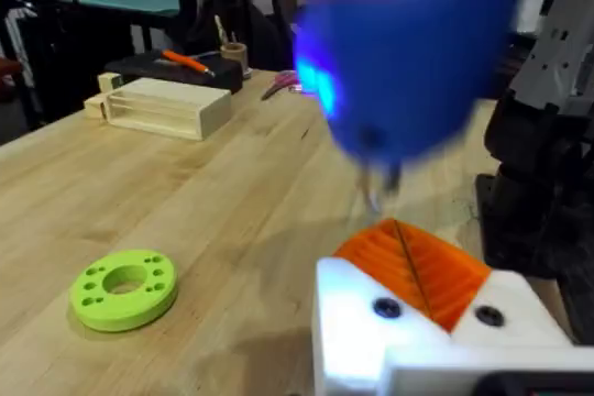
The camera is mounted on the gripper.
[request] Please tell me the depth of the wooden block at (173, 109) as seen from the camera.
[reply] 65.1 centimeters
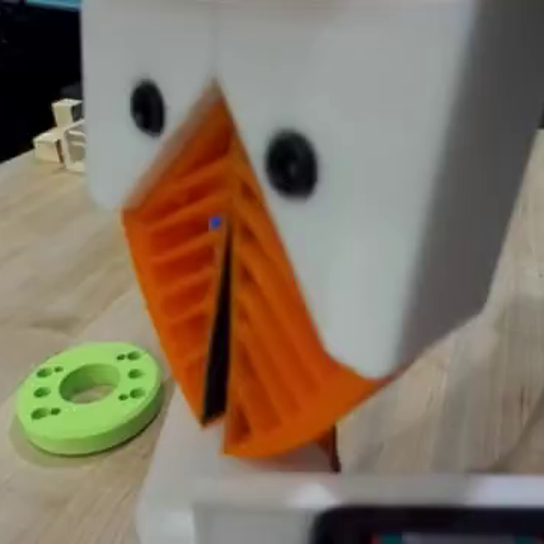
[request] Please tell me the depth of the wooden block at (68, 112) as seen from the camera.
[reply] 72.9 centimeters
